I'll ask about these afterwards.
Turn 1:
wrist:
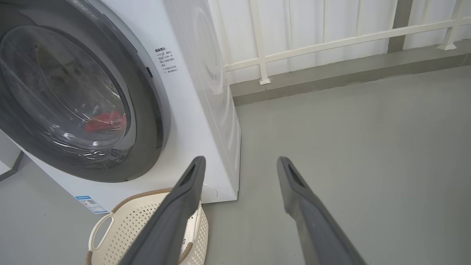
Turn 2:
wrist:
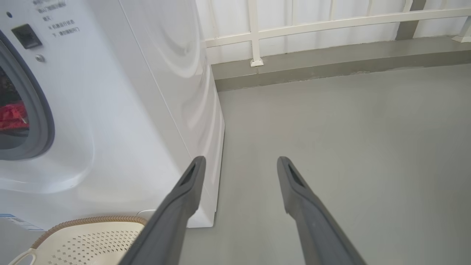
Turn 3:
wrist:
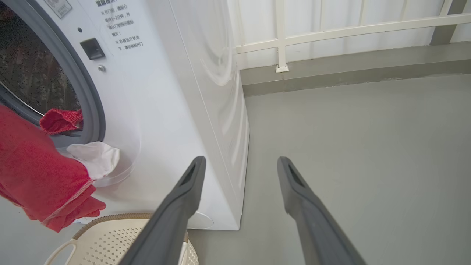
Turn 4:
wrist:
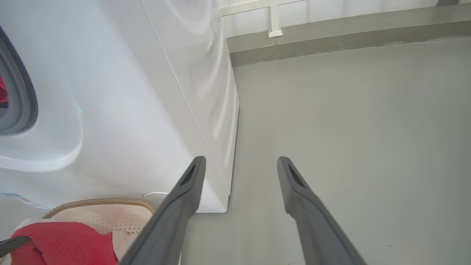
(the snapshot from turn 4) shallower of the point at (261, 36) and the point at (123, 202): The point at (123, 202)
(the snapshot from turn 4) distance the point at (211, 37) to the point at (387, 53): 757mm
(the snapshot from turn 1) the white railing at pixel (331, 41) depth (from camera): 1113mm
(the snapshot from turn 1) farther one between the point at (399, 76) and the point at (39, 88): The point at (399, 76)
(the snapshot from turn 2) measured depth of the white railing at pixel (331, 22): 898mm
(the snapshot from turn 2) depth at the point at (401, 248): 351mm
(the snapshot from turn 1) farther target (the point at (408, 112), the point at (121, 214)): The point at (408, 112)
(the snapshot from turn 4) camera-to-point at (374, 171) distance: 406mm
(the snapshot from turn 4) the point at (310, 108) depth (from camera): 588mm
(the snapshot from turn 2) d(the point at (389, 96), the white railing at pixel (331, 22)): 475mm
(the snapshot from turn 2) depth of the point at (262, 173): 550mm
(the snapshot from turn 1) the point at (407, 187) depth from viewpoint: 497mm
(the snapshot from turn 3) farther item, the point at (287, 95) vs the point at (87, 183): The point at (287, 95)
